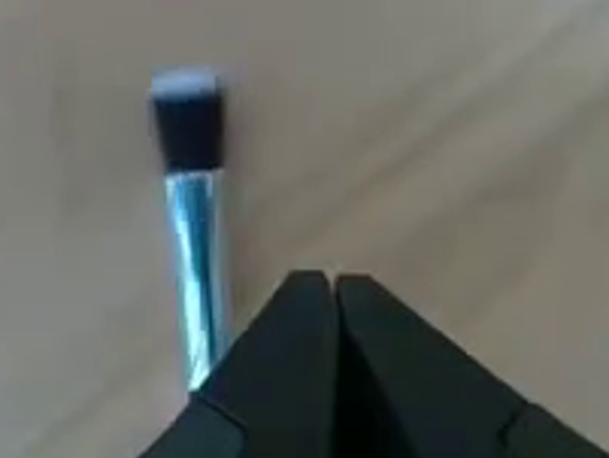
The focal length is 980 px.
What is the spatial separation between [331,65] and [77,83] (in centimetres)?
3.2

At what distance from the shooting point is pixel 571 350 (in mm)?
135

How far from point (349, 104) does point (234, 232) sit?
22 millimetres

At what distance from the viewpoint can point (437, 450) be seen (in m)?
0.070

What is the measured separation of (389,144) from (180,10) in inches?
1.24

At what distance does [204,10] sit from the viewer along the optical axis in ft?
0.398

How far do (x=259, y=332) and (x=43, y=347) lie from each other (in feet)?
0.161

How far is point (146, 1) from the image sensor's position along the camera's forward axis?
0.121 m

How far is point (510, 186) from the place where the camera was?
0.130m

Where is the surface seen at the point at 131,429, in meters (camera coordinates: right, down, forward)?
(-0.023, 0.026, 0.131)

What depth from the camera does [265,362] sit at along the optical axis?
0.082 m

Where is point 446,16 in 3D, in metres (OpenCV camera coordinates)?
(0.018, -0.027, 0.124)

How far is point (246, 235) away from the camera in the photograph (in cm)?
12.8

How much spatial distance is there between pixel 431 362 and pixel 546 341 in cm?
5.4

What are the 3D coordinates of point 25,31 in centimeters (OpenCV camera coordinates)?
(-3.5, -2.5, 12.0)

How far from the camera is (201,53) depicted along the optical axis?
0.122 metres

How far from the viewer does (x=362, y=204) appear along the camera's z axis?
0.421 feet
